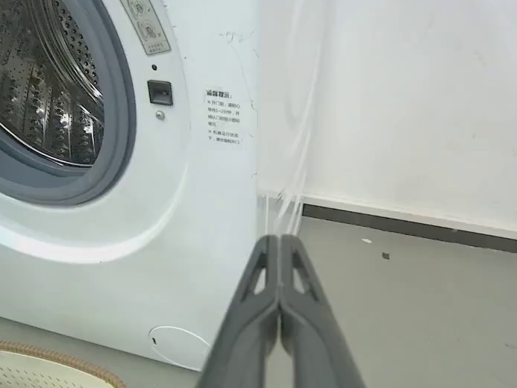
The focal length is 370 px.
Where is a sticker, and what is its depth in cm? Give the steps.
Pixel: (225, 130)
Edge pixels: (221, 89), (225, 142)
Apparent size = √((225 − 221)² + (142 − 89)²) = 53 px
Actual size ≈ 4.6 cm
Distance = focal length × actual size / apparent size = 370 × 4.6 / 53 = 32.1 cm
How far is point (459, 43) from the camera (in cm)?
68.1
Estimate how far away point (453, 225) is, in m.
0.896
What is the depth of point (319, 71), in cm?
77.1
